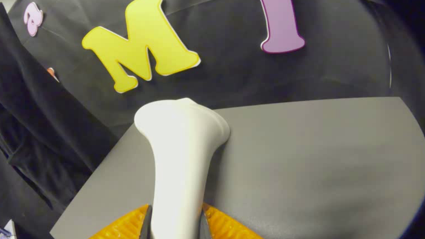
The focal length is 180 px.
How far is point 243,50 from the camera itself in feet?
1.681

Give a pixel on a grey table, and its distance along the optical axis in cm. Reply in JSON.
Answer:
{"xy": [316, 164], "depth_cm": 12.9}

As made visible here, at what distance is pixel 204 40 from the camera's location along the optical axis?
500 millimetres

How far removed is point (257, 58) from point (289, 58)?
11.2 cm

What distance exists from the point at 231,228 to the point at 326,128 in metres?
0.142

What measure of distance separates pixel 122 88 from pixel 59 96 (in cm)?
44.4

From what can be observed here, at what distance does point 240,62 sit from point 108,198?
53.6 centimetres

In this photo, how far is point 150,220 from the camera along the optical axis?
98mm

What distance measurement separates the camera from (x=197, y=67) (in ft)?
1.864

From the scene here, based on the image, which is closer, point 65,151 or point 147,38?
point 65,151

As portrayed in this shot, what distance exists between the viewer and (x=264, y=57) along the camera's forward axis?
52.1cm

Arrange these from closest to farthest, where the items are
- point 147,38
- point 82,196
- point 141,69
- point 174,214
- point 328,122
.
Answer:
1. point 174,214
2. point 328,122
3. point 82,196
4. point 147,38
5. point 141,69

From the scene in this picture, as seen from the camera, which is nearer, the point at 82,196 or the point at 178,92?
the point at 82,196

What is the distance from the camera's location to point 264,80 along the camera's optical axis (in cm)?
57.5

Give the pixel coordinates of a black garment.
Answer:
[22, 104]

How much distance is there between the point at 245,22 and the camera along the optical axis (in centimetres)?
44.7

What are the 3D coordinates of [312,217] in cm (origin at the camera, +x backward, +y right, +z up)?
(-9.3, 7.7, -7.5)

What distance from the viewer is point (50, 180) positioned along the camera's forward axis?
0.673ft

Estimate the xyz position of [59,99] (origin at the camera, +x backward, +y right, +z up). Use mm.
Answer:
(-218, -251, 47)

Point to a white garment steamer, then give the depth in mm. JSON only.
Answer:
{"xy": [177, 176], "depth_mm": 121}
